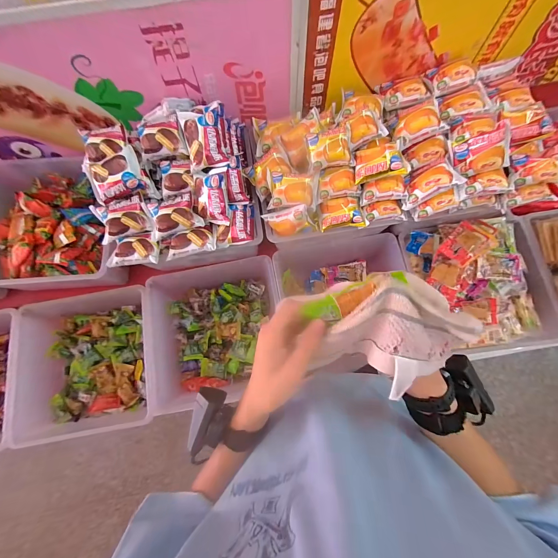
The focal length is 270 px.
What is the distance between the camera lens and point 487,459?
30.6 centimetres

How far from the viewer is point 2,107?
1.562 ft

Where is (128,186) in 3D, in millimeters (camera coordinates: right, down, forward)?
(-271, -167, 488)

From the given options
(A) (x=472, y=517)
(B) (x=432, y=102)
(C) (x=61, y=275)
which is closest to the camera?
(A) (x=472, y=517)

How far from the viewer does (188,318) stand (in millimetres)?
698

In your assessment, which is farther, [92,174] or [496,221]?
[496,221]

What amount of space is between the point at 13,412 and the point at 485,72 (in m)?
1.20

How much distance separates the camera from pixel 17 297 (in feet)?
2.29

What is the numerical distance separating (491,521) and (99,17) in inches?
28.44

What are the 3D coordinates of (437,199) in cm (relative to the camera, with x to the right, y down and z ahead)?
(30.5, -15.4, 52.2)

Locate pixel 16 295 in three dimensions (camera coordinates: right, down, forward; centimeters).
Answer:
(-66.8, 4.2, 69.0)

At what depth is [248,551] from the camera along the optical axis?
20.3 centimetres

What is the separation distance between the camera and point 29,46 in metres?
0.40

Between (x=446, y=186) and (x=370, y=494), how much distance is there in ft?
1.60

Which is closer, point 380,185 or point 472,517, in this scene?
point 472,517

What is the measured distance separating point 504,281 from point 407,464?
0.49 metres

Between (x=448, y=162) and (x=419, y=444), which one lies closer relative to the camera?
(x=419, y=444)

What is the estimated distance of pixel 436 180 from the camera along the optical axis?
485mm

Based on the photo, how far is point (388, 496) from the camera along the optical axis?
216mm

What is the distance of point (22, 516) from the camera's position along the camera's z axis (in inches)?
45.01

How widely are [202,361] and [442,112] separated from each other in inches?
28.69

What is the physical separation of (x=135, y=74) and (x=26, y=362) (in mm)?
622

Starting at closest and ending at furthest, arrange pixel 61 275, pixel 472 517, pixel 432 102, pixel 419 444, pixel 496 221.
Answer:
pixel 472 517 < pixel 419 444 < pixel 432 102 < pixel 61 275 < pixel 496 221
